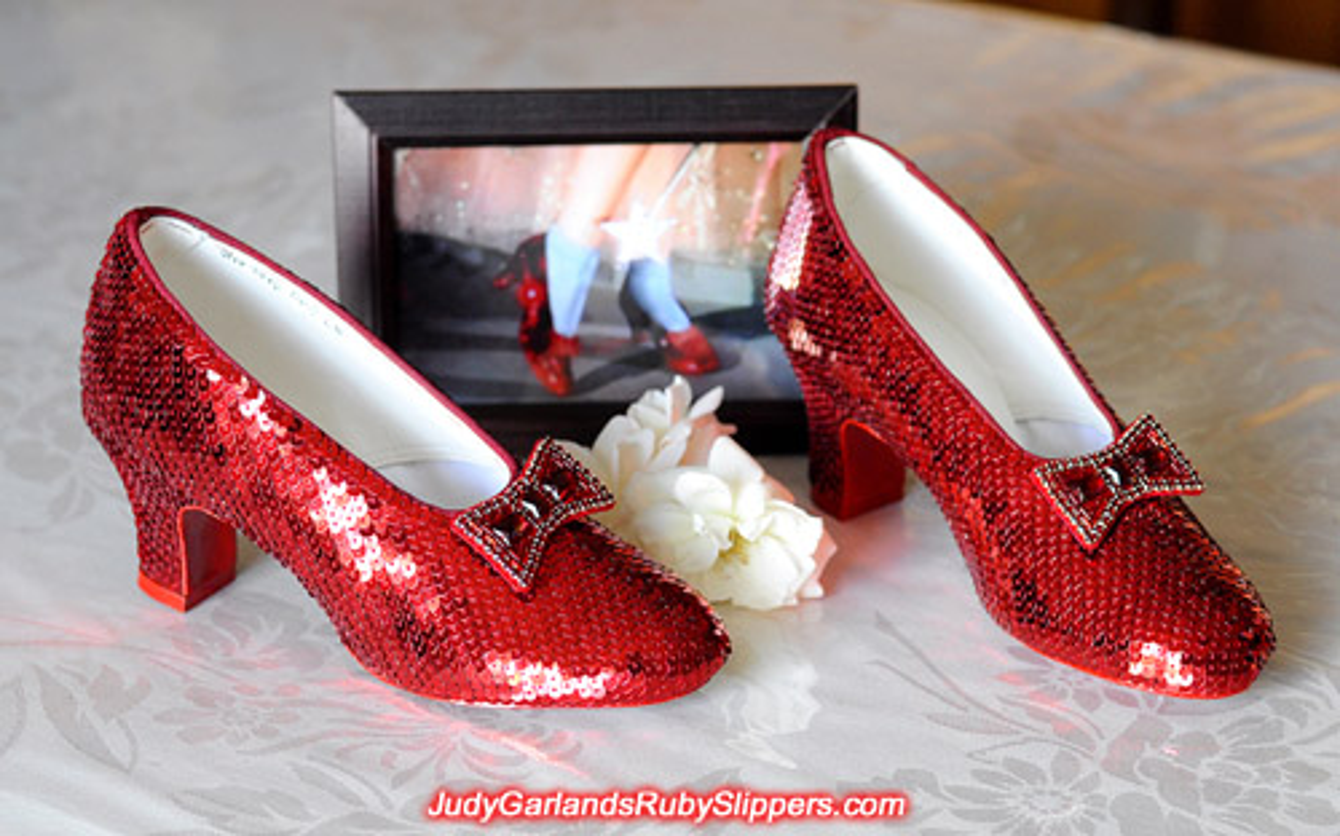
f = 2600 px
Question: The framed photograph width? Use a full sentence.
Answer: Measured across, the framed photograph comes to 15.6 cm.

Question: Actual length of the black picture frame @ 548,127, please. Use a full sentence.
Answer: The physical length of the black picture frame @ 548,127 comes to roughly 18.9 cm.

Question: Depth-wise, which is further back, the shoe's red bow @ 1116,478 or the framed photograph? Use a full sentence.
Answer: Of the shoe's red bow @ 1116,478 and the framed photograph, the more remote from the camera is the framed photograph.

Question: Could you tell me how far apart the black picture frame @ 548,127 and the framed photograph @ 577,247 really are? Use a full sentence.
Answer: The 3D distance between the black picture frame @ 548,127 and the framed photograph @ 577,247 comes to 4.6 cm.

